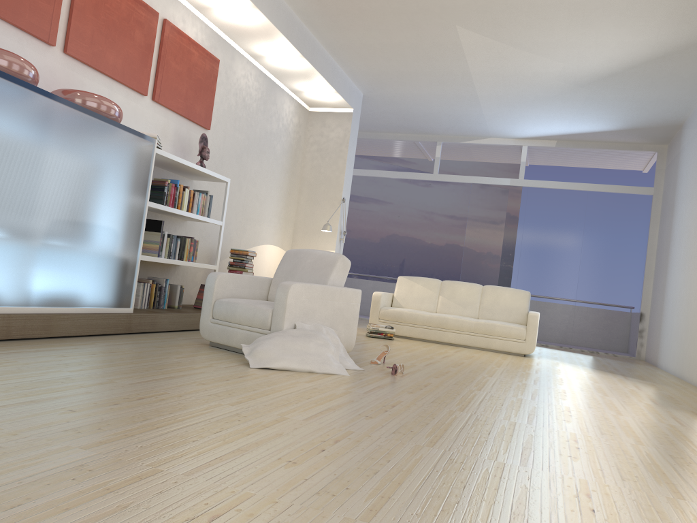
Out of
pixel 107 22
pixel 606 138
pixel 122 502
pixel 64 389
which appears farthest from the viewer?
pixel 606 138

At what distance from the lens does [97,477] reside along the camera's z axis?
1.62 m

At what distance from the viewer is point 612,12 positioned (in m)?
5.92

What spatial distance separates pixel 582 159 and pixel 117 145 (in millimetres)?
9199

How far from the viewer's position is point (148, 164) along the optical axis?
4.75 m

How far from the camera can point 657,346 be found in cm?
886

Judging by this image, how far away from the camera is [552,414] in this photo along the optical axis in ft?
11.6

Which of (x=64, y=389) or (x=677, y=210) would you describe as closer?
(x=64, y=389)

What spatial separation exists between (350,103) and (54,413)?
24.3 feet

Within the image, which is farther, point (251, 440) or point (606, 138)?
point (606, 138)

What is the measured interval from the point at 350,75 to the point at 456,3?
2718 mm

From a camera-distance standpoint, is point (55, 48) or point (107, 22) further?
point (107, 22)

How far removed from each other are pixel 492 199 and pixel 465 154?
157cm

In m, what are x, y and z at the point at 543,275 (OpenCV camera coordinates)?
(3.39, 0.24, 10.49)

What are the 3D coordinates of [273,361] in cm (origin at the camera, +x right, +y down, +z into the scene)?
(-48, 64, 387)

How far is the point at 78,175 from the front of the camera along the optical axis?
4.08 metres

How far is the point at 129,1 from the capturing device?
17.3 feet

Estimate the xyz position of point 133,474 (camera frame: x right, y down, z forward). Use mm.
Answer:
(-592, 589, 1665)

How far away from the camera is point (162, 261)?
17.8ft

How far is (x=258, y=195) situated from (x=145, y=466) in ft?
21.2

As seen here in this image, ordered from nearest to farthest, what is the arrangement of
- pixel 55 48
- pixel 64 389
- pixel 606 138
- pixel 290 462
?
pixel 290 462 < pixel 64 389 < pixel 55 48 < pixel 606 138

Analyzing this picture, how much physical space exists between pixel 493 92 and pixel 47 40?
19.6 feet

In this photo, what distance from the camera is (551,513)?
1.79m
